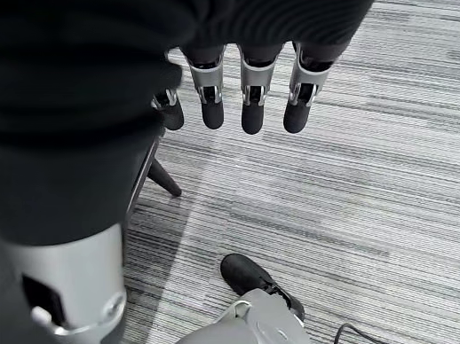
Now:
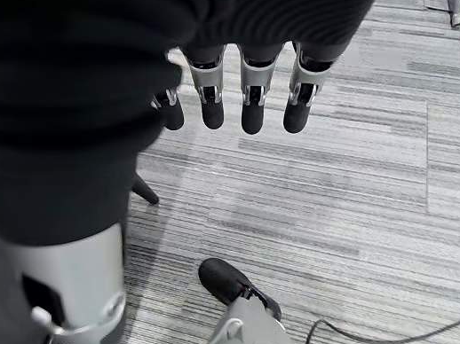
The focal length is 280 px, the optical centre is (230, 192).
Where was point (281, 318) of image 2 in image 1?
[304, 319]
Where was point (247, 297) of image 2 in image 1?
[269, 293]
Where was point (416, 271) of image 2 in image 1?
[451, 276]
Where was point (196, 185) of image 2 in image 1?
[219, 178]
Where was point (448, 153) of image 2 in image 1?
out of view
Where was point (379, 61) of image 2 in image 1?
[417, 49]
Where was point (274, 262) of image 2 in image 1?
[298, 261]
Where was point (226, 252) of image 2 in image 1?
[249, 248]
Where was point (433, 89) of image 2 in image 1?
out of view
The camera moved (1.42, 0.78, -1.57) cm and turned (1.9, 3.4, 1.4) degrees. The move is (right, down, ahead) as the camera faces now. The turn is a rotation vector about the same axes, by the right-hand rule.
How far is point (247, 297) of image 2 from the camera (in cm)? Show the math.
In image 1: (269, 293)
Lens distortion: small
Corrected for the turn = (269, 293) rotated by (-1.9, -3.4, -1.4) degrees = (255, 302)
Disparity in x = 255 - 247 = 8 px, too small to triangulate
Depth by eye: about 50.5 cm
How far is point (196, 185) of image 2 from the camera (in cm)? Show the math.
In image 1: (219, 178)
Lens distortion: small
Corrected for the turn = (219, 178) rotated by (-1.9, -3.4, -1.4) degrees = (202, 188)
Disparity in x = 202 - 196 = 6 px, too small to triangulate
Depth by eye: about 63.7 cm
